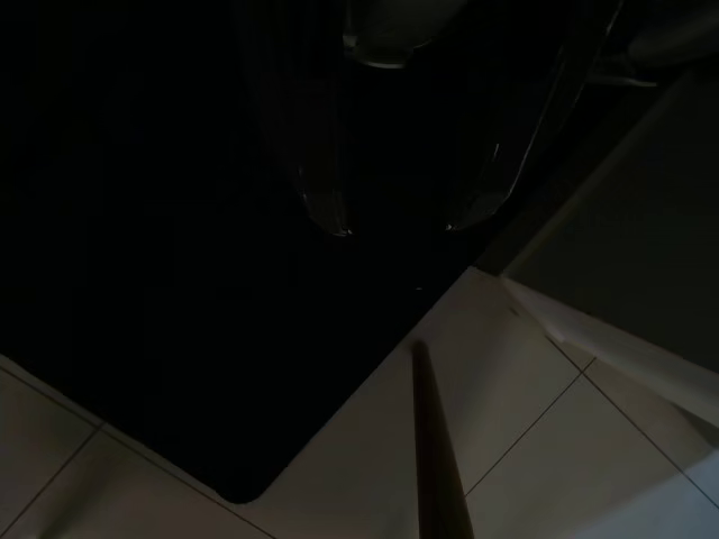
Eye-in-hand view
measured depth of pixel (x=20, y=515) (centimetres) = 71.9
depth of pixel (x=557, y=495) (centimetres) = 86.9
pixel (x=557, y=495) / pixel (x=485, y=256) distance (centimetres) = 51.7
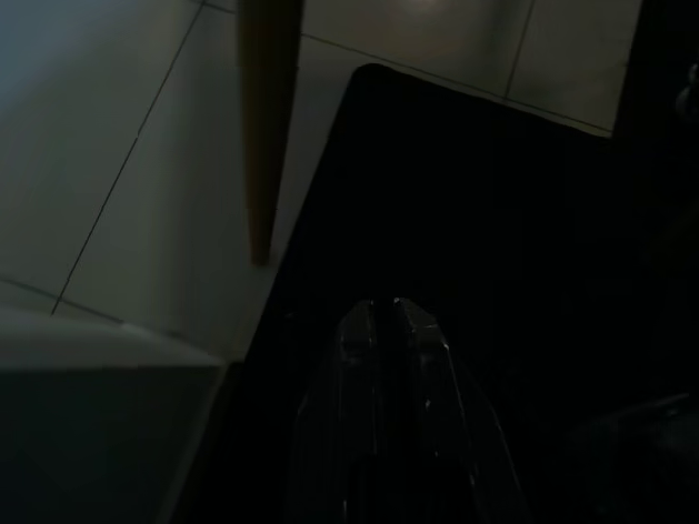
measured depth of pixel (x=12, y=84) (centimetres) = 77.1
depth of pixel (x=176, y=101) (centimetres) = 77.3
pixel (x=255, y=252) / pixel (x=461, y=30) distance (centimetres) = 55.6
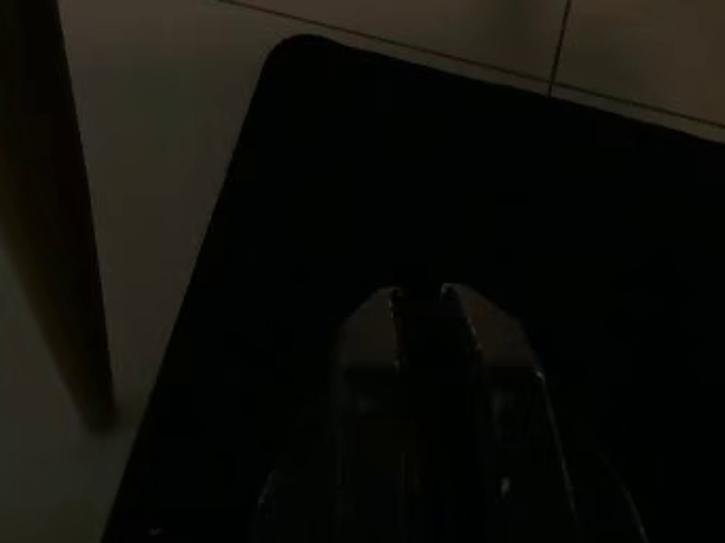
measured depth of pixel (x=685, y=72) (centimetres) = 84.5
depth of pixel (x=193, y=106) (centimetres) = 81.0
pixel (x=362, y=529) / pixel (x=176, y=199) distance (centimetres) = 74.1
